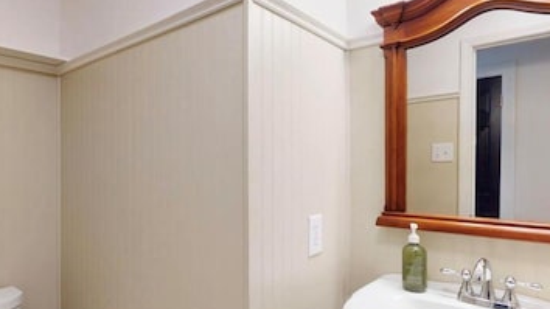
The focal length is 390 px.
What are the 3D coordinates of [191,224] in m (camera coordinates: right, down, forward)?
(-0.28, 0.23, 1.24)

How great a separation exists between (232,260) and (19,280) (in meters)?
1.21

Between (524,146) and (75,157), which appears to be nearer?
(524,146)

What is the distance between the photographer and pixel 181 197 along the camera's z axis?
1.27 metres

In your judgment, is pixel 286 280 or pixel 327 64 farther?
pixel 327 64

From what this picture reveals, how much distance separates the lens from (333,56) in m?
1.55

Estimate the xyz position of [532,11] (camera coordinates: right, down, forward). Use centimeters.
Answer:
(73, -41, 129)

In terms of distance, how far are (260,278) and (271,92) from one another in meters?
0.56

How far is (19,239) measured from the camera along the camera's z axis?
65.2 inches

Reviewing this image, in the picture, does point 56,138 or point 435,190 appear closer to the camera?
point 435,190

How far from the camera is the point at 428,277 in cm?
143

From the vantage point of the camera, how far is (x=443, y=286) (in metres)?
1.40

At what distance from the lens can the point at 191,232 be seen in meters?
1.24

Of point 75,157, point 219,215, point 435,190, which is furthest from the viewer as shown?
point 75,157

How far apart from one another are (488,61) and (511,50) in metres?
0.06

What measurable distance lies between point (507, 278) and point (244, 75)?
975 mm

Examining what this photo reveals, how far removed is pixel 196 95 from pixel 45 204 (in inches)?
43.4

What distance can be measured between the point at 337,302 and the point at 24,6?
6.34ft

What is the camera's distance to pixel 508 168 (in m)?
1.33

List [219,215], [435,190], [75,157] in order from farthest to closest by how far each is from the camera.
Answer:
[75,157] → [435,190] → [219,215]

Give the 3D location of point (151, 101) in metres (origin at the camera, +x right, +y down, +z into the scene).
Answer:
(-0.45, -0.19, 1.37)

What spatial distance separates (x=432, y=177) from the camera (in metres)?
1.45

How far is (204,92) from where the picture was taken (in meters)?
1.21
